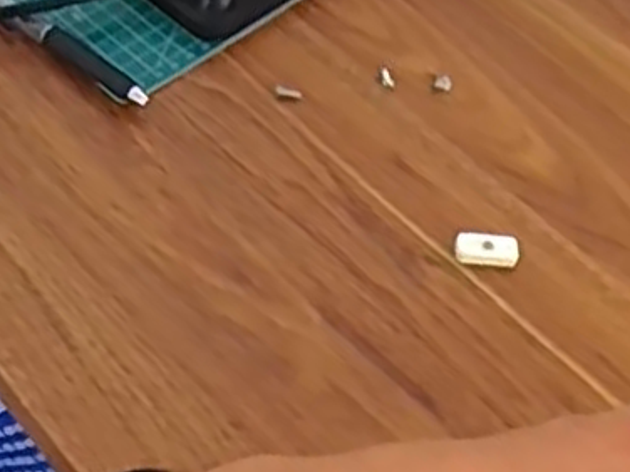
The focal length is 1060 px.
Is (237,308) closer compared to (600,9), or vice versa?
(237,308)

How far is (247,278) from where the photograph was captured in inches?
17.31

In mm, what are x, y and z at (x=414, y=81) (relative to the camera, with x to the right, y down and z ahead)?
(48, -75, 517)

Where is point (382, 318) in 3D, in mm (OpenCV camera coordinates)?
(27, 33, 433)

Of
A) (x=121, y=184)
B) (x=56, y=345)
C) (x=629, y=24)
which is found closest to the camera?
(x=56, y=345)

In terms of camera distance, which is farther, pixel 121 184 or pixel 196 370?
pixel 121 184

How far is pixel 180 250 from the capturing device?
444 mm

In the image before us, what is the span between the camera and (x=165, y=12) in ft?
1.711

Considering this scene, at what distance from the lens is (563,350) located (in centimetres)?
43.5

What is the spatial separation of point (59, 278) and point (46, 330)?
26 millimetres

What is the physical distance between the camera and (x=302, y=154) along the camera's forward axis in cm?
48.3

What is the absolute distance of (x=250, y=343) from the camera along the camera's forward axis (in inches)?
16.61

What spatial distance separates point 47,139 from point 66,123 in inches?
0.50

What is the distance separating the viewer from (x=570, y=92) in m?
0.526

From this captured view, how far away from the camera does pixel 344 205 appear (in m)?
0.469

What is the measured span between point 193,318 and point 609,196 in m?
0.197

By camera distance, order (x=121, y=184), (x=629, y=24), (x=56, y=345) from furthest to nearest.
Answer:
(x=629, y=24) > (x=121, y=184) > (x=56, y=345)

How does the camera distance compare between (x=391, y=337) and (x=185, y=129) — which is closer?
(x=391, y=337)

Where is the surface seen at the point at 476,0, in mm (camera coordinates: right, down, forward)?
(84, -123, 558)

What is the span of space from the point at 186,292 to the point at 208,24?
0.149m

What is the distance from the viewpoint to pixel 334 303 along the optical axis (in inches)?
17.14

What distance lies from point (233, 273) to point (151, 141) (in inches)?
3.07

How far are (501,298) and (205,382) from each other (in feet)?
0.424
